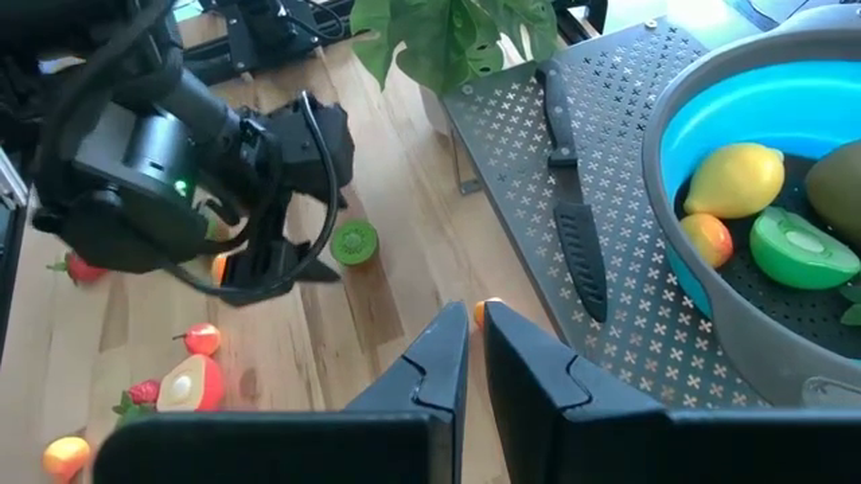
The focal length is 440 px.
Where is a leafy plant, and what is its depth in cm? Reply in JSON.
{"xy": [450, 31], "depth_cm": 32.6}
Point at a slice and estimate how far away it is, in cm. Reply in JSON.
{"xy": [805, 260], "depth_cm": 21.8}
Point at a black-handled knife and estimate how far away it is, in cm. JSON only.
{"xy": [572, 213], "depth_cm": 28.7}
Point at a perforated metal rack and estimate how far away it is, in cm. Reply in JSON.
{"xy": [653, 343], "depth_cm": 24.6}
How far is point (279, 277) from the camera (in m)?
0.29
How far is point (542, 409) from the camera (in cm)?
6.4
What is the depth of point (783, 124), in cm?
26.3
